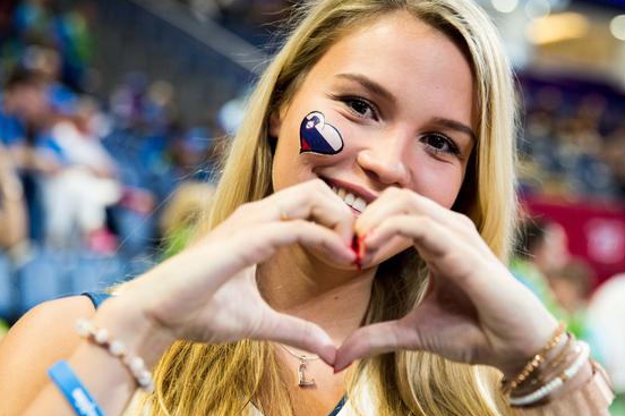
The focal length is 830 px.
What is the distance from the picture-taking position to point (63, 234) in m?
5.07

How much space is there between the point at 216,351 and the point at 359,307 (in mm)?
242

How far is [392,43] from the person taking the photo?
122 cm

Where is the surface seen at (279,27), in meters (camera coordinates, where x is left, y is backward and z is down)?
(0.07, -1.71, -0.37)

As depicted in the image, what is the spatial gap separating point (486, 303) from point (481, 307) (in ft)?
0.03

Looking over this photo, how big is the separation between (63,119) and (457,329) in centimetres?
516

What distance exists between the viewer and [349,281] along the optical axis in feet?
4.25

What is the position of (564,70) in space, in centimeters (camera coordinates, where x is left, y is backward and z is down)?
(-539, -1760, -293)

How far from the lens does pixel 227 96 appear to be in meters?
10.2

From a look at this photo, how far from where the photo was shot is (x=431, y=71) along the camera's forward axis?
3.89 ft

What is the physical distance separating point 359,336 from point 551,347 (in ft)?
0.76

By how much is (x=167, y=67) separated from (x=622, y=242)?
583cm

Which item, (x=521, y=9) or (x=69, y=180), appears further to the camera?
(x=521, y=9)

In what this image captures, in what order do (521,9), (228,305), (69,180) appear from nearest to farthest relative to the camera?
(228,305) → (69,180) → (521,9)

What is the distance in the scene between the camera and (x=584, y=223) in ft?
26.3

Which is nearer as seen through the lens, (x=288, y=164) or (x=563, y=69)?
(x=288, y=164)

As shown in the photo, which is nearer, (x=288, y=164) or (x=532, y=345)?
(x=532, y=345)

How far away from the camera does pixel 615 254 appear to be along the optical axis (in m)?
8.18

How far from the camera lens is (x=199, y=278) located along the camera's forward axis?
2.93ft

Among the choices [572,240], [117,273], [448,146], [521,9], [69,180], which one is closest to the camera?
[448,146]

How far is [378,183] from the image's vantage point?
114cm

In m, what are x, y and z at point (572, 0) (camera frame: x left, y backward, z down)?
(-5.05, -15.98, -4.02)

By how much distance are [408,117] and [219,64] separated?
31.7 ft
